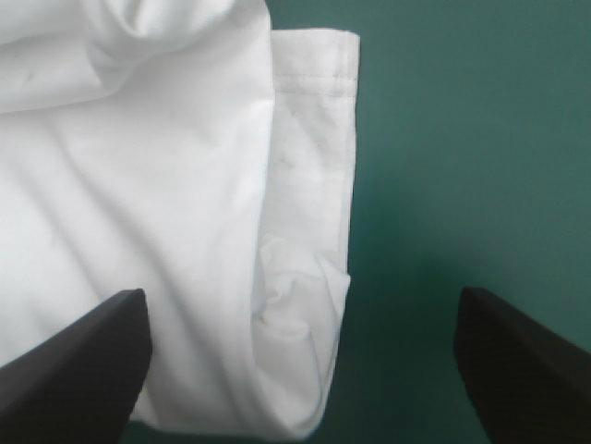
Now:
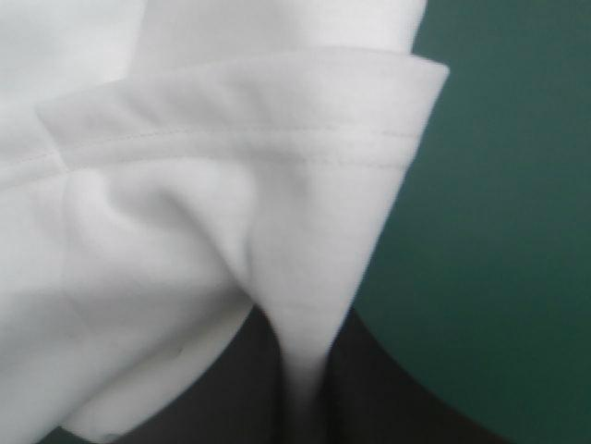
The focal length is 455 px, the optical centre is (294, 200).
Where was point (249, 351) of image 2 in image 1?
on the gripper
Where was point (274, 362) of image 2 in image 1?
on the gripper
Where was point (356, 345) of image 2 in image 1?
on the gripper
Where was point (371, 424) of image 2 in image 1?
on the gripper
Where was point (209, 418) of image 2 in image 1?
on the gripper
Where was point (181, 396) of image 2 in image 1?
on the gripper
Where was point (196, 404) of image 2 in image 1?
on the gripper
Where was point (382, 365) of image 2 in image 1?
on the gripper
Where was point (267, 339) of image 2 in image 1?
on the gripper
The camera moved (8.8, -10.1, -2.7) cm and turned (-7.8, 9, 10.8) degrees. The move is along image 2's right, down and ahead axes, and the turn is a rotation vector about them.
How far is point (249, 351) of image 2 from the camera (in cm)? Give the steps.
In image 1: it moves with the camera, so can't triangulate
Depth ≈ 8.6 cm
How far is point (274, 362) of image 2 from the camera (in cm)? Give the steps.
In image 1: it moves with the camera, so can't triangulate
Depth ≈ 8.3 cm
